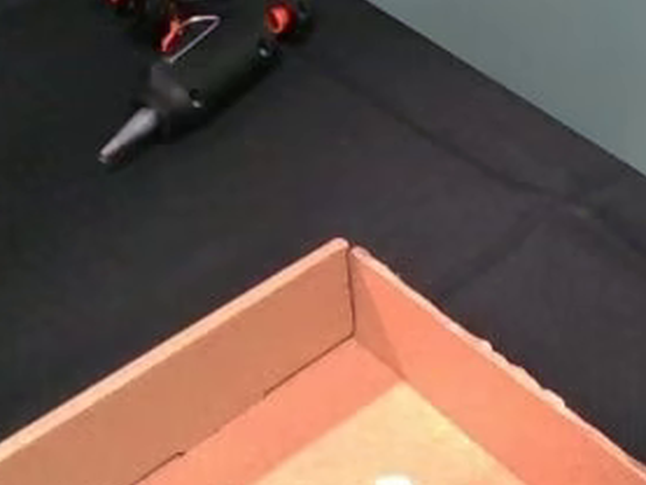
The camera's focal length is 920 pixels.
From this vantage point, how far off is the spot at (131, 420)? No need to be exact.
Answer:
approx. 249 millimetres
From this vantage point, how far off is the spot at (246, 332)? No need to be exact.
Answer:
approx. 263 millimetres
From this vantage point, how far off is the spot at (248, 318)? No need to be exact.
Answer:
approx. 262 millimetres
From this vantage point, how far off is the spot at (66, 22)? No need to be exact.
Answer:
approx. 445 millimetres
